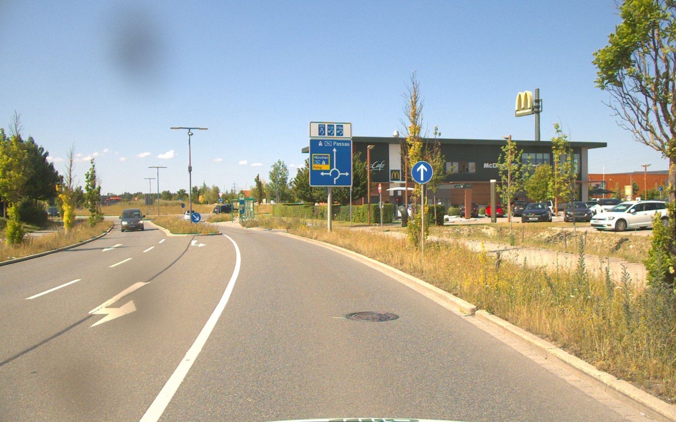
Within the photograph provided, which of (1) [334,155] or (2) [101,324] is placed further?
(1) [334,155]

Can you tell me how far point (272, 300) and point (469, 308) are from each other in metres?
3.29

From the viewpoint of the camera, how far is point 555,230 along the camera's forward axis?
3193 centimetres

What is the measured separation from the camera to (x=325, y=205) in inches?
2284

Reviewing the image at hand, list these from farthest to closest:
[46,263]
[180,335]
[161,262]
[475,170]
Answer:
[475,170] > [46,263] > [161,262] > [180,335]

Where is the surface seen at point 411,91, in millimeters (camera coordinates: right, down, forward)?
(2022, -3318, 17060)

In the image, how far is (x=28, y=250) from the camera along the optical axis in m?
21.3

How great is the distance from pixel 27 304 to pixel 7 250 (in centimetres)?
1218

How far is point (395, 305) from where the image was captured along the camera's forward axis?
9137 mm

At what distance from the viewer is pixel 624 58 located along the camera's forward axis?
20.3 ft

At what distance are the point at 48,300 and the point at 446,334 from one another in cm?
713

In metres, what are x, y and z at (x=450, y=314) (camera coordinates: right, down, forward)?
(1.54, 1.48, 8.25)

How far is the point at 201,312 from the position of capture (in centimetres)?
852

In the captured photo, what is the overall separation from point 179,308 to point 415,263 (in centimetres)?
594

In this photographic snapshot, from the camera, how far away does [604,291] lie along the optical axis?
24.3 feet

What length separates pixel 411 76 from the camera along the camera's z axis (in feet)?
55.8

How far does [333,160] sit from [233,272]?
62.9ft

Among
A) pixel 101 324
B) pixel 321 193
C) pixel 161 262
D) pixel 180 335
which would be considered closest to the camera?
pixel 180 335

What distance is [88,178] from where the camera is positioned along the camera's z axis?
167 feet

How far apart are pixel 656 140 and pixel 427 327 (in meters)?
3.41

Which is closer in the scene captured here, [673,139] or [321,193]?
[673,139]

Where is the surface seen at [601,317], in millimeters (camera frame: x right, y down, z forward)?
(2975, 1212, 6562)
